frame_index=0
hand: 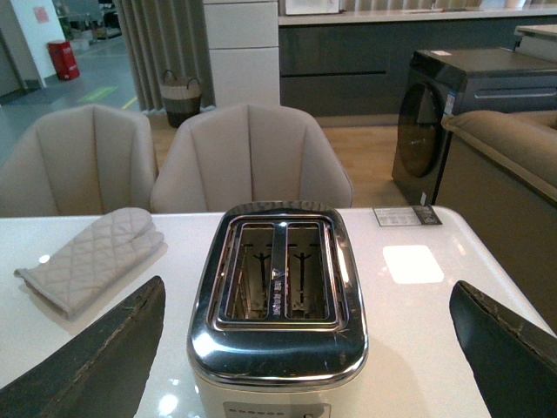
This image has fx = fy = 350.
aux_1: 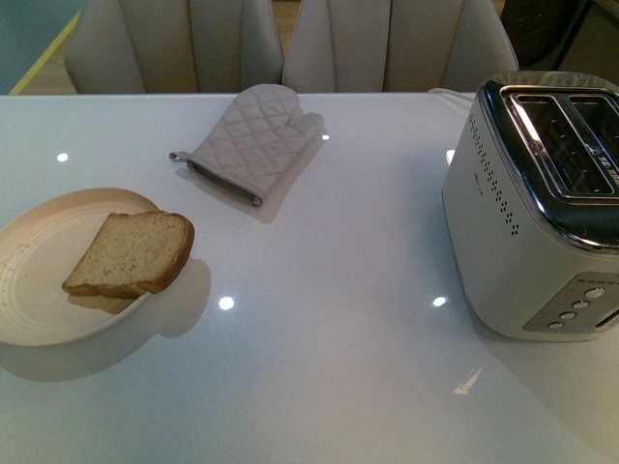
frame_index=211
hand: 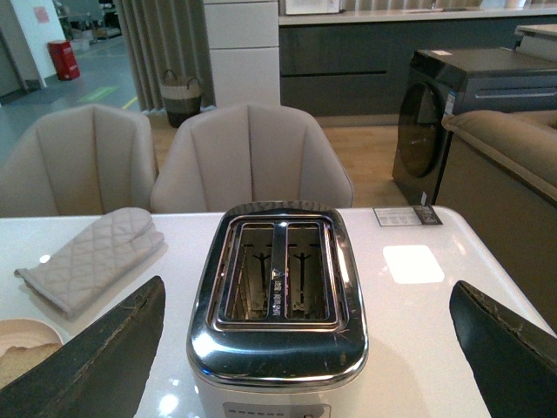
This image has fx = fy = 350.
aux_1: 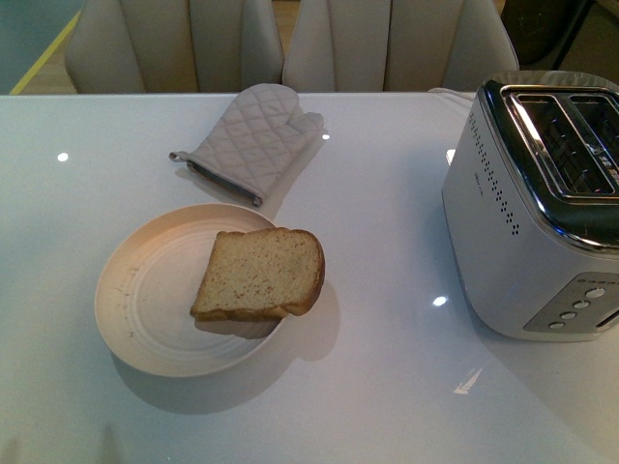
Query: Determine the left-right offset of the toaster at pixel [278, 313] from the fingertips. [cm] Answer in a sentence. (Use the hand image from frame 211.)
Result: It comes to 0.9 cm left.
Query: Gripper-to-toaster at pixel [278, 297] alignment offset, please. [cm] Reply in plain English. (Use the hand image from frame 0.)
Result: 0.8 cm left and 15.2 cm down in the end effector's frame.
